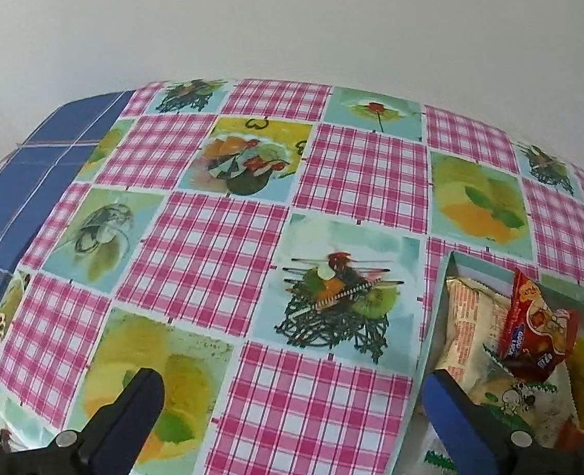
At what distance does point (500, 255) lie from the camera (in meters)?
0.247

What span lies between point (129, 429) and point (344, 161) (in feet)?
0.961

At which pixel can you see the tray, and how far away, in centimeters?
[434, 310], 19.3 centimeters

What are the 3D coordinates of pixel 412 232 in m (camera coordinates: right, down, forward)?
(0.105, -0.006, 0.263)

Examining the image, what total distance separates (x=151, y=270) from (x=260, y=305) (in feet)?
0.340

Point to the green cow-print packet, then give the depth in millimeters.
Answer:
[515,402], 127 millimeters

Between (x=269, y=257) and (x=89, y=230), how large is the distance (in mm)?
200

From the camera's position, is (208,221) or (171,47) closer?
(208,221)

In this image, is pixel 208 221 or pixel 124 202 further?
pixel 124 202

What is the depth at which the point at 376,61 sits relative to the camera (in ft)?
1.143

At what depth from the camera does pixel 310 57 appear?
0.368 meters

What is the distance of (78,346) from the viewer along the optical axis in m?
0.213

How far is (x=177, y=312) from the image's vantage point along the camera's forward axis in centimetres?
22.9

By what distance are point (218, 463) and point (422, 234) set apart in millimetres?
241

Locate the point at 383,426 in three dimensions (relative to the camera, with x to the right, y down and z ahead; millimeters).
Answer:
(61, 122, 175)

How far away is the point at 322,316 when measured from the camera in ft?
0.736

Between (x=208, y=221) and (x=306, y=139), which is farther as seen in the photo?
(x=306, y=139)

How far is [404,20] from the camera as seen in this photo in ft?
0.978

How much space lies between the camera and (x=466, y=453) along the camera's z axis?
0.211 feet
